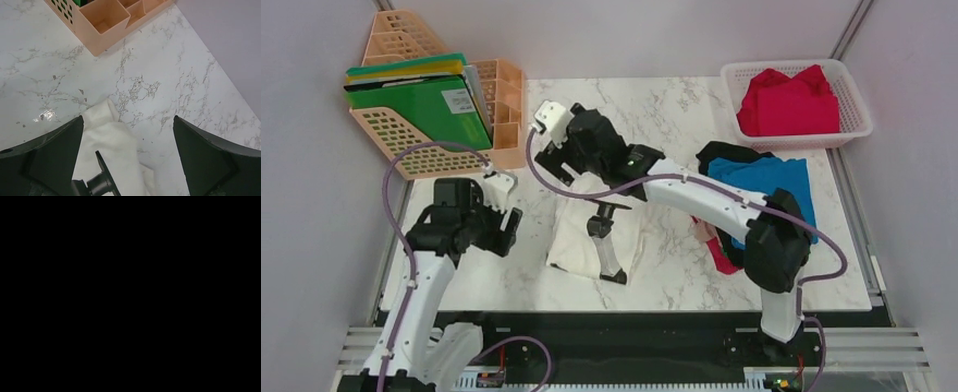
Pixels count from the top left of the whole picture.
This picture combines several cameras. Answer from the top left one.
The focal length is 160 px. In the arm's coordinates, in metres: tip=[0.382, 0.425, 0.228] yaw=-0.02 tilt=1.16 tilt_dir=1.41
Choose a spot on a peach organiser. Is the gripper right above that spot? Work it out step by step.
Peach organiser: at (106, 24)
Where the gripper would land: (99, 132)
Offset right in the image ≈ 0.005 m
Offset up in the image ≈ 0.254 m
Image right, in the arm's axes = (cos(yaw), sin(yaw)) = (cos(-0.02), sin(-0.02)) = (1.000, -0.020)
Image up, in the arm's axes = (-sin(yaw), cos(yaw)) = (0.020, 1.000)
Move = offset right × image right + offset up × image up = 0.005 × (1.000, -0.020) + 0.254 × (0.020, 1.000) = (0.010, 0.254) m
Goal = tip + move = (0.382, 0.425) + (0.010, 0.254) = (0.392, 0.679) m
Distance to move = √(0.010² + 0.254²) = 0.254 m
Lined up (within 0.02 m)? 0.254 ≥ 0.02, so no
